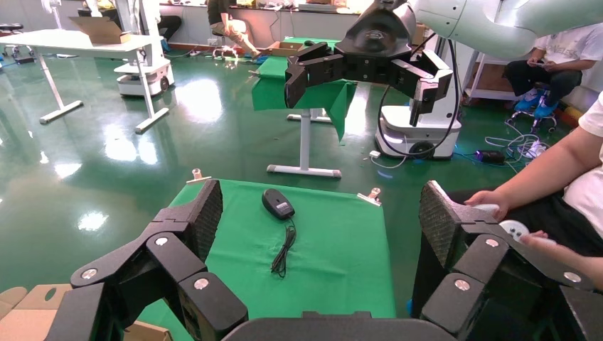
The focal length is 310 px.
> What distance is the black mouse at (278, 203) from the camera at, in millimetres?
829 mm
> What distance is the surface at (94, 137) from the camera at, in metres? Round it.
2.90 m
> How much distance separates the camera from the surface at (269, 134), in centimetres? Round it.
309 cm
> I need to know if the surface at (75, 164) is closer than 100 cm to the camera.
no
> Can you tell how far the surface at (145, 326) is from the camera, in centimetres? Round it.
52 cm
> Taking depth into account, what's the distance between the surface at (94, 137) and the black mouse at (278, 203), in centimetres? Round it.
284 cm
